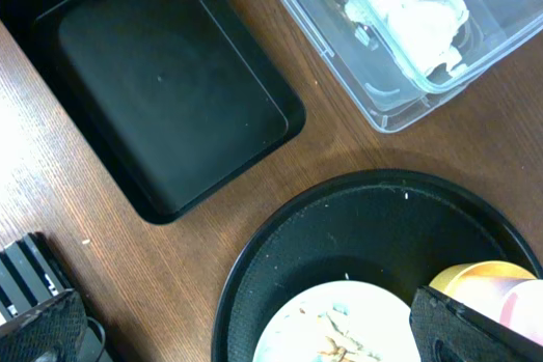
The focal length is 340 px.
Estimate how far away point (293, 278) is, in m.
0.355
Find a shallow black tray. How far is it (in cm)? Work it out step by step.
Location: (382, 226)
Endpoints: (221, 297), (494, 210)
Apparent span = √((494 - 221)² + (297 - 210)²) = 287 px
Physical span ≈ 30.5 cm
Distance = focal length × physical span / apparent span = 340 × 30.5 / 287 = 36.1 cm
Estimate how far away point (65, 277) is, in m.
0.334
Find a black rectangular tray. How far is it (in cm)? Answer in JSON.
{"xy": [174, 94], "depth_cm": 35.7}
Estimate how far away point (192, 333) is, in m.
0.347
